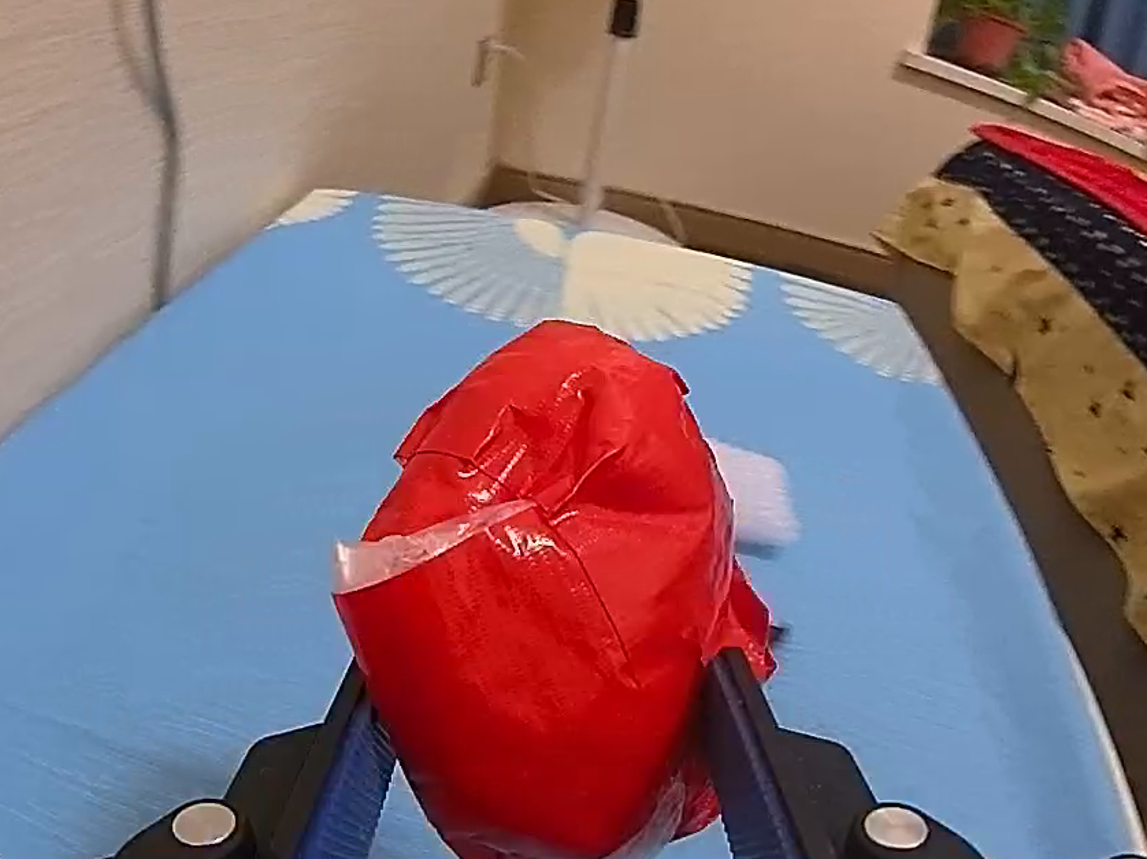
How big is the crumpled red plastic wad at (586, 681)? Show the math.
True span ~ 7.3 cm
Edge pixels: (463, 379), (654, 848)
Span in pixels = sqrt((654 - 463)**2 + (848 - 379)**2) = 506 px
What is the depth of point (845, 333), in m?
0.55
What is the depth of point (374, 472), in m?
0.35
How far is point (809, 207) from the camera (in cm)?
160.4
